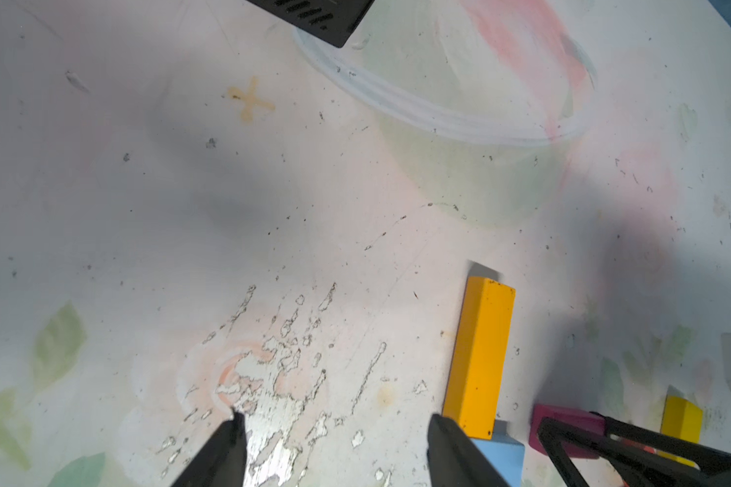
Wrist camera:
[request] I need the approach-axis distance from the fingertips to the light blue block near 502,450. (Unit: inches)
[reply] 2.5 in.
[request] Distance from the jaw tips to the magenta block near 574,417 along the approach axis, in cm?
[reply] 9.1 cm.
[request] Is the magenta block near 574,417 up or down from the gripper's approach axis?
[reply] Down.
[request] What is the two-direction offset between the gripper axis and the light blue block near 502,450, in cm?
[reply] 10.2 cm right; 12.0 cm down.
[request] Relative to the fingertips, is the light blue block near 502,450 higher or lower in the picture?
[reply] Lower.
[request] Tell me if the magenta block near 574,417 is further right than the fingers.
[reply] Yes.
